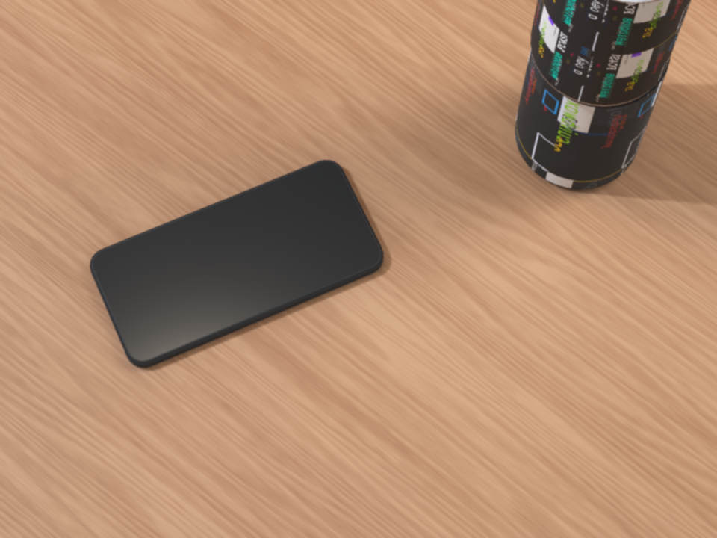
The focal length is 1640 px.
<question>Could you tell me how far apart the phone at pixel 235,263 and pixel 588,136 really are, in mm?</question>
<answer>211</answer>
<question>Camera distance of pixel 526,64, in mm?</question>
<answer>997</answer>
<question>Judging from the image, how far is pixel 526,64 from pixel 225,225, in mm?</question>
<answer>210</answer>
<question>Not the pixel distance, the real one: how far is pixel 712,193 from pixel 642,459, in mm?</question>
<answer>169</answer>
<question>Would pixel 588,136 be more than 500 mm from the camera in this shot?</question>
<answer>yes</answer>
